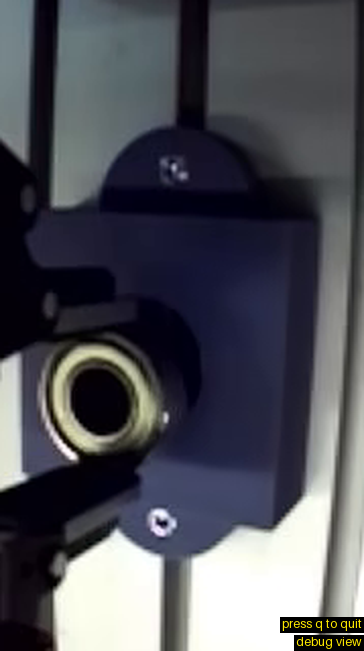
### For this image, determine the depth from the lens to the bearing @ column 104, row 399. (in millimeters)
183 millimetres

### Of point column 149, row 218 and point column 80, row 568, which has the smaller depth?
Point column 149, row 218

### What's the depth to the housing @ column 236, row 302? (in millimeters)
178 millimetres

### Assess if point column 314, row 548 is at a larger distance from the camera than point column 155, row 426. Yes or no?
Yes

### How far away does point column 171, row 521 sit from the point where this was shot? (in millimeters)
214 millimetres

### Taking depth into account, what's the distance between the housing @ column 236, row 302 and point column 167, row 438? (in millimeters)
39 millimetres

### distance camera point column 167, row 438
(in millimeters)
191 millimetres

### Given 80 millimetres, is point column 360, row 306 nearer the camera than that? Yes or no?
No

